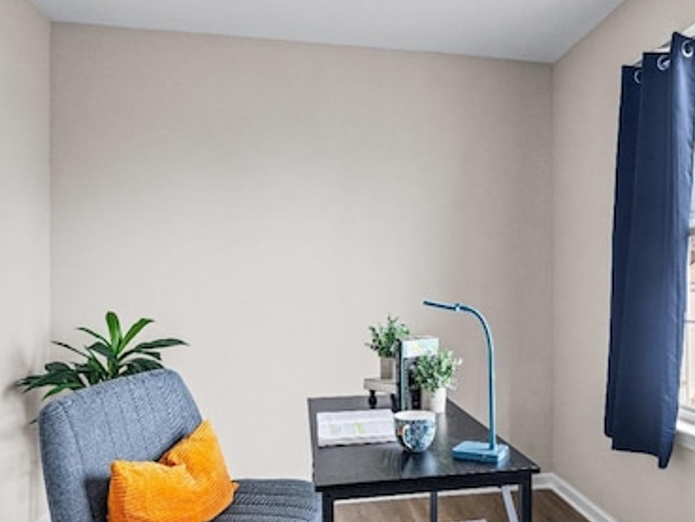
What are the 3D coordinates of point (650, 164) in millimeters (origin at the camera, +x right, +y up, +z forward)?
(1264, 403, 2632)

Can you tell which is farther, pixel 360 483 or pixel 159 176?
pixel 159 176

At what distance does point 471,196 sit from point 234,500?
7.45 feet

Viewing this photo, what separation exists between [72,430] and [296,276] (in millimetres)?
1861

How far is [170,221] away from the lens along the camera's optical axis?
372cm

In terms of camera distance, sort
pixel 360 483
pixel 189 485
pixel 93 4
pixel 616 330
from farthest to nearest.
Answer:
pixel 93 4, pixel 616 330, pixel 189 485, pixel 360 483

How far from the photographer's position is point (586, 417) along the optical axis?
11.2 ft

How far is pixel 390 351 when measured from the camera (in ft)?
8.28

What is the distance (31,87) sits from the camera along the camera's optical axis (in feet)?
11.3

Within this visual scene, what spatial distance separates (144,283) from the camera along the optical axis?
145 inches

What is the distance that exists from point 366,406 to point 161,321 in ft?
5.14

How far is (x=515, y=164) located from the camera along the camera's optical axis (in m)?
3.92

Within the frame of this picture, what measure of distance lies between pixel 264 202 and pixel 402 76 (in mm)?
1083

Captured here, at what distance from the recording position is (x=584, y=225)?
3.46 meters

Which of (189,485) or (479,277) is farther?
(479,277)

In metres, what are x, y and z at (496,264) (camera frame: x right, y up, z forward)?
(0.90, -0.02, 3.88)

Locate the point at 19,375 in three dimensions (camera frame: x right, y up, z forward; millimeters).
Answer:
(-1495, -536, 3272)

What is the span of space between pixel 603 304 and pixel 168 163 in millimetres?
2417

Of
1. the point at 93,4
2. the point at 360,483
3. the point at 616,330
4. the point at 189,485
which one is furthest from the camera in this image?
the point at 93,4

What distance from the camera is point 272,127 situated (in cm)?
379

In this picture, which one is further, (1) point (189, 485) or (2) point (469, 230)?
(2) point (469, 230)

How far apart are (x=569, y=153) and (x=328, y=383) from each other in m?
1.89

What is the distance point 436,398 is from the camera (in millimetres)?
2286
